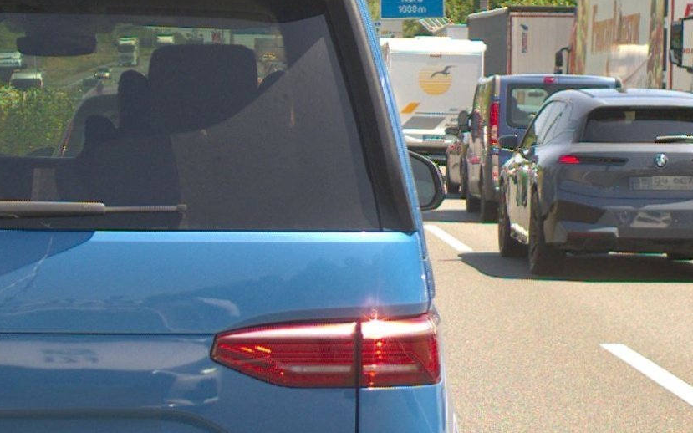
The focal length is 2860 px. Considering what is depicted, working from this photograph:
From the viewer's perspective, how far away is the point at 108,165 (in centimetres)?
507

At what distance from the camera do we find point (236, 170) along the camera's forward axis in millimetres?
5046

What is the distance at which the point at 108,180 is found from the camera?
504 cm

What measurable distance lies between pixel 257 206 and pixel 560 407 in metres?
9.44

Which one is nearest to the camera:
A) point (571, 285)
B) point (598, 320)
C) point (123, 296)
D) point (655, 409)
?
point (123, 296)

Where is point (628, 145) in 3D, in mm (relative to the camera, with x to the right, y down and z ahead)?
(2447, -608, 24979)

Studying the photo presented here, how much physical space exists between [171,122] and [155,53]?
140 millimetres

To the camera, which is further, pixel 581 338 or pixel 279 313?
pixel 581 338

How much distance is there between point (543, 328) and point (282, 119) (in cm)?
1459

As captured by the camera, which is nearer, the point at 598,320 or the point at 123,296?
the point at 123,296

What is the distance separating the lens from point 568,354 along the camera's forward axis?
1761 cm

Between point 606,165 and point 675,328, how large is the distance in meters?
5.40

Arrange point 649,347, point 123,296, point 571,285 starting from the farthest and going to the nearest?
1. point 571,285
2. point 649,347
3. point 123,296

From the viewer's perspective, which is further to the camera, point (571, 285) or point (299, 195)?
point (571, 285)

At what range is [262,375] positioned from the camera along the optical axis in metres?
4.97

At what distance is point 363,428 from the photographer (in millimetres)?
5065

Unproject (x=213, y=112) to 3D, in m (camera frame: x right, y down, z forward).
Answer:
(-0.24, -0.19, 5.13)

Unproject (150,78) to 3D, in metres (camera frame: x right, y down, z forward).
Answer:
(-0.35, -0.24, 5.07)

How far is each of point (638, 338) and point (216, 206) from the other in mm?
14076

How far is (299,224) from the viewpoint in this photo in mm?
5021

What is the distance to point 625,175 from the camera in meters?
24.9

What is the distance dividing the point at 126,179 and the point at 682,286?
1986 cm

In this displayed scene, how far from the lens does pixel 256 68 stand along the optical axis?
16.8ft
